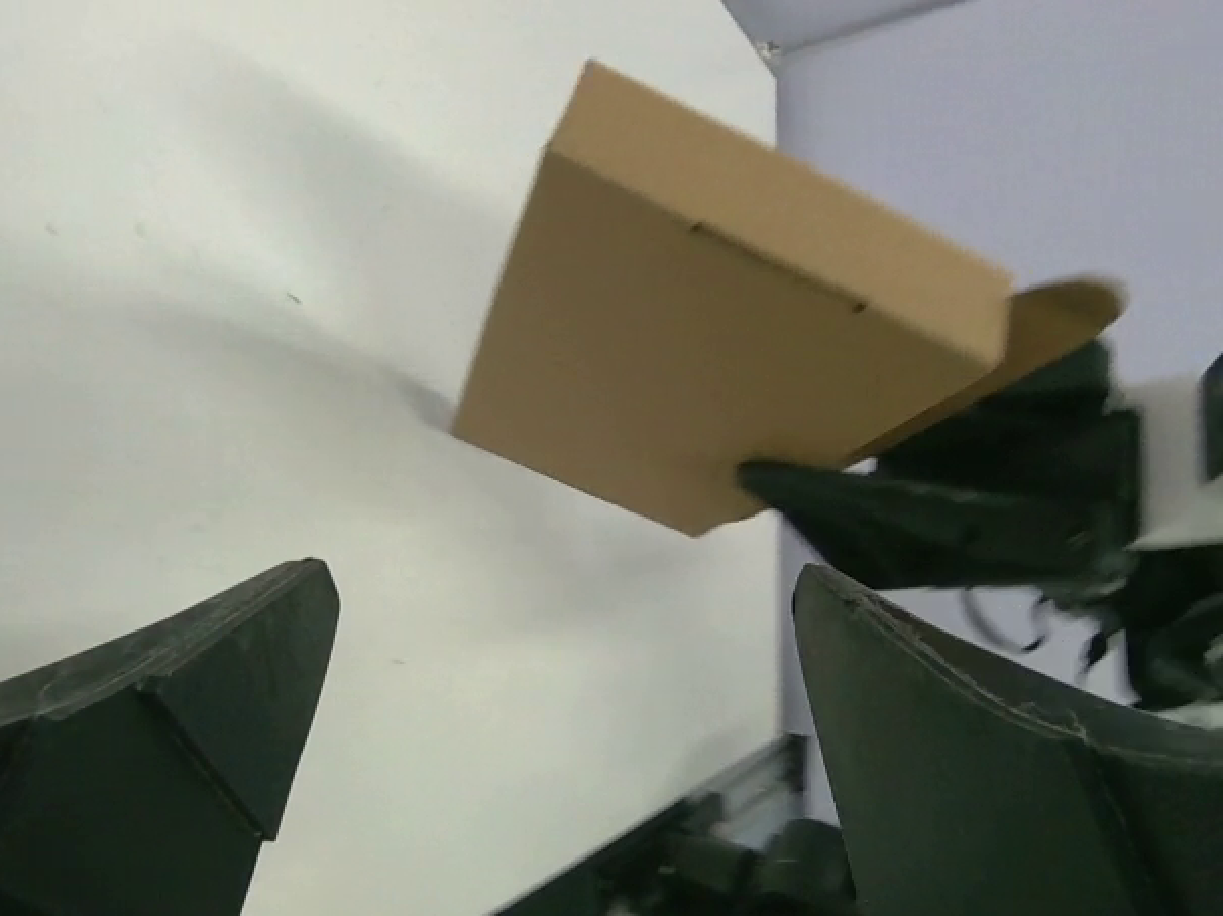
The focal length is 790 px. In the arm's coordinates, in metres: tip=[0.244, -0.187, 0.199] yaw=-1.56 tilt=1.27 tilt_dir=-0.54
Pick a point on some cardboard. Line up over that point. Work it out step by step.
Cardboard: pixel (709, 307)
Spot straight below the gripper: (60, 553)
Error right in the image ≈ 0.077 m
Error up in the image ≈ 0.070 m
Image right, in the arm's axes = (cos(yaw), sin(yaw)) = (cos(-1.56), sin(-1.56)) = (0.011, -1.000)
Image up, in the arm's axes = (-sin(yaw), cos(yaw)) = (1.000, 0.011)
Move = error right × image right + error up × image up = 0.077 × (0.011, -1.000) + 0.070 × (1.000, 0.011) = (0.071, -0.076) m
Target = tip + move = (0.244, -0.187) + (0.071, -0.076) = (0.315, -0.263) m
Distance to move = √(0.071² + (-0.076)²) = 0.104 m
Lined up to begin with (within 0.02 m)? 0.104 ≥ 0.02, so no
